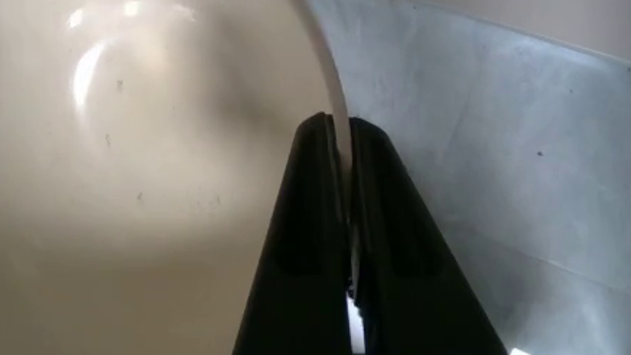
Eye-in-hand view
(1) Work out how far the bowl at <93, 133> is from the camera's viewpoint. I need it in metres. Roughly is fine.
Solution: The bowl at <93, 133> sits about 0.19m away.
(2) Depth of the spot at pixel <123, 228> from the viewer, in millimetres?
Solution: Somewhere near 189mm.
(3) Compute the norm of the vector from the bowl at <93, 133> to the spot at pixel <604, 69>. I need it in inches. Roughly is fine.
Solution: About 25in.
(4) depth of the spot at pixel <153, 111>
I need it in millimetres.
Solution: The camera is 183mm from the spot at pixel <153, 111>.
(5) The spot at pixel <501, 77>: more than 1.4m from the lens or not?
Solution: No.
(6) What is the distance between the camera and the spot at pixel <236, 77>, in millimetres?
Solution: It's roughly 167mm from the lens.
